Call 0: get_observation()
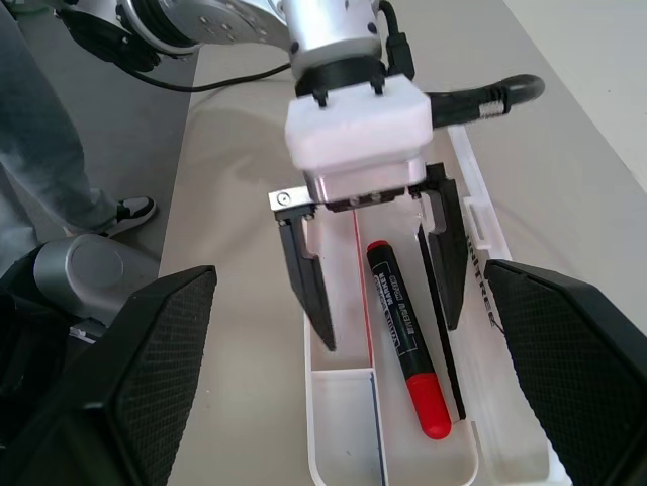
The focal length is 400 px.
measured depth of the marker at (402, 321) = 24.8 centimeters
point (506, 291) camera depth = 9.3 centimeters
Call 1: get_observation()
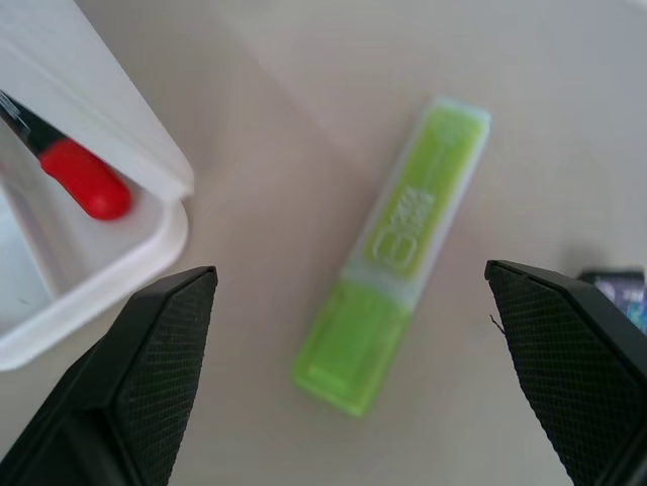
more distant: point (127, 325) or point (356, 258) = point (356, 258)
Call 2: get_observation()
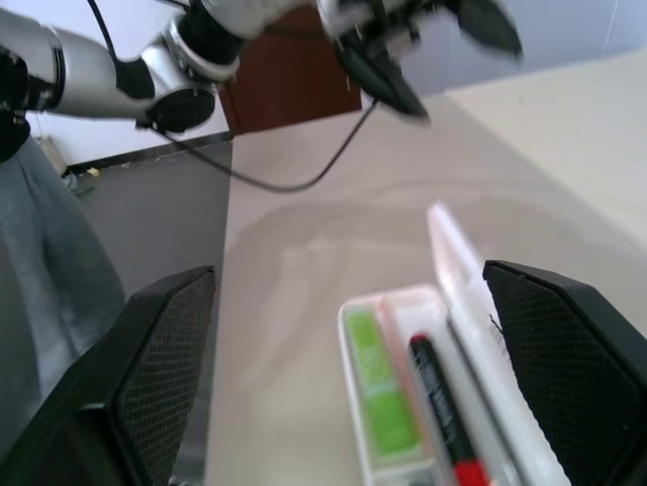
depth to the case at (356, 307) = 33.5 centimeters
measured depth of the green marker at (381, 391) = 27.3 centimeters
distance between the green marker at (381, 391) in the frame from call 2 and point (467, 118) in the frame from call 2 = 44.6 centimeters
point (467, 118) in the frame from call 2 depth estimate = 57.5 centimeters
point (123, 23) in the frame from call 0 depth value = 28.1 centimeters
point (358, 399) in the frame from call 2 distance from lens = 27.4 centimeters
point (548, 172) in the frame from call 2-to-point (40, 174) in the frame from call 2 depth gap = 38.7 centimeters
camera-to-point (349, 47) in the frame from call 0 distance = 18.2 centimeters
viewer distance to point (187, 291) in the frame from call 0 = 8.3 centimeters
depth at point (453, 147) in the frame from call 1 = 16.5 centimeters
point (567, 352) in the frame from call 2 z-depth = 7.0 centimeters
